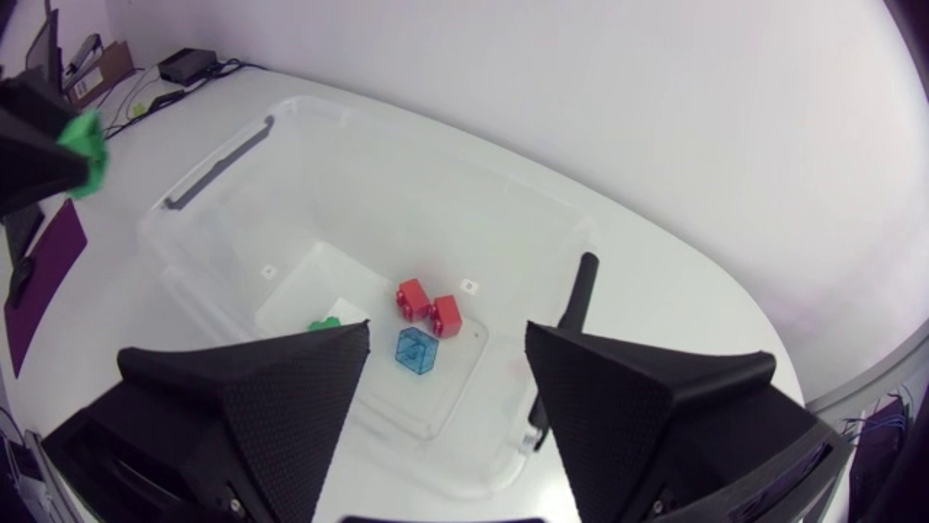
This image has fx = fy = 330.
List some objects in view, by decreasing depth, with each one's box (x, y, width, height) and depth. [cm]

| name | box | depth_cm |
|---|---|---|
| clear plastic bin | [141, 97, 453, 400] | 33.8 |
| red block | [396, 279, 34, 42] | 31.2 |
| red block | [430, 295, 32, 42] | 30.7 |
| blue translucent block | [395, 327, 43, 48] | 28.1 |

